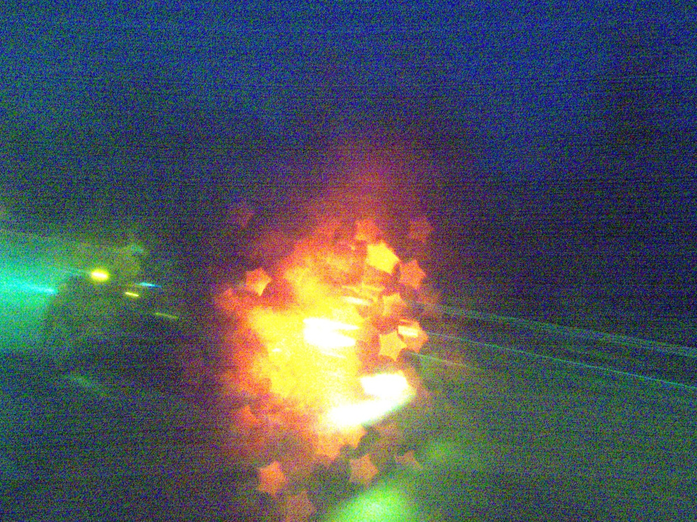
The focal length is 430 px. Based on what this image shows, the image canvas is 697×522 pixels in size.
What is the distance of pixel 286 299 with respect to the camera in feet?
12.2

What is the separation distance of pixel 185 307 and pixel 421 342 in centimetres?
210

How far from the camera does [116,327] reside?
4.19 m

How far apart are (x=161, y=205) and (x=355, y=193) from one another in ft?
128

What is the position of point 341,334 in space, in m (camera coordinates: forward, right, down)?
(2.78, -0.05, 0.46)

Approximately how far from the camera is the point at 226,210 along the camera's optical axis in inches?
1732

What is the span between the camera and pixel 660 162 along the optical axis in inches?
63.4

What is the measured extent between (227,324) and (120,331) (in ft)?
4.93

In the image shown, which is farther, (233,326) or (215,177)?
(215,177)

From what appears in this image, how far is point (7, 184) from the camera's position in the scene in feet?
203

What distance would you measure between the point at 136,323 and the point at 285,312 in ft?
5.04

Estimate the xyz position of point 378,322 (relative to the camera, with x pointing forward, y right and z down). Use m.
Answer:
(2.74, 0.19, 0.38)

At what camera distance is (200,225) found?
159 feet

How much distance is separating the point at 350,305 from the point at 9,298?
9241mm

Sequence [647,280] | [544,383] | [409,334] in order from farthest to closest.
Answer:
[647,280] > [544,383] > [409,334]

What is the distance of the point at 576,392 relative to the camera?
7.59 meters

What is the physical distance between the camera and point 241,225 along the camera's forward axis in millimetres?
49779

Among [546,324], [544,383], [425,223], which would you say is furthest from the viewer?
[425,223]

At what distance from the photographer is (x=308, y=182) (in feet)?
148

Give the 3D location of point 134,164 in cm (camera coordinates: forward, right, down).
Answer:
(5014, -2499, -1078)

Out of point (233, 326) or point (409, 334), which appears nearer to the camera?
point (409, 334)

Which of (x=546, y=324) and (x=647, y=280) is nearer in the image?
(x=546, y=324)

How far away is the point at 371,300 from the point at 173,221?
1896 inches
